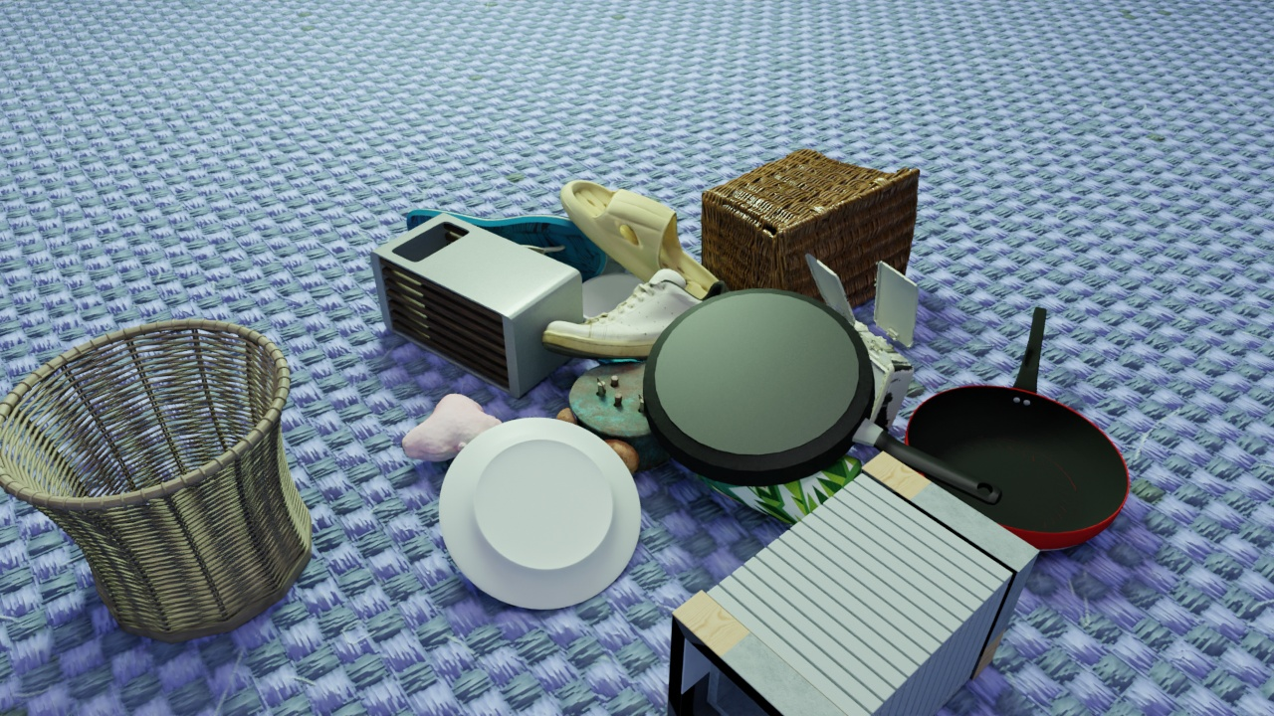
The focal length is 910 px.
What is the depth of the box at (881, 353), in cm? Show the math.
Opposite edges: (813, 255), (885, 428)
True size parallel to the image plane ≈ 19.9 cm
Size in pixels = sqrt((885 - 813)^2 + (428 - 255)^2) = 187 px
Depth = focal length * true size / size in pixels = 910 * 19.9 / 187 = 96.8 cm
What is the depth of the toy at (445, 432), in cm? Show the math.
Opposite edges: (407, 456), (479, 404)
True size parallel to the image plane ≈ 9.3 cm
Size in pixels = sqrt((479 - 407)^2 + (456 - 404)^2) = 89 px
Depth = focal length * true size / size in pixels = 910 * 9.3 / 89 = 95.1 cm
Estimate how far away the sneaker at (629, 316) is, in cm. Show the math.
Opposite edges: (549, 348), (687, 281)
True size parallel to the image plane ≈ 17.4 cm
Size in pixels = sqrt((687 - 549)^2 + (348 - 281)^2) = 153 px
Depth = focal length * true size / size in pixels = 910 * 17.4 / 153 = 103.5 cm
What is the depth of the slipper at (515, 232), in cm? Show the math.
Opposite edges: (409, 211), (605, 268)
True size parallel to the image plane ≈ 26.4 cm
Size in pixels = sqrt((605 - 409)^2 + (268 - 211)^2) = 204 px
Depth = focal length * true size / size in pixels = 910 * 26.4 / 204 = 117.8 cm
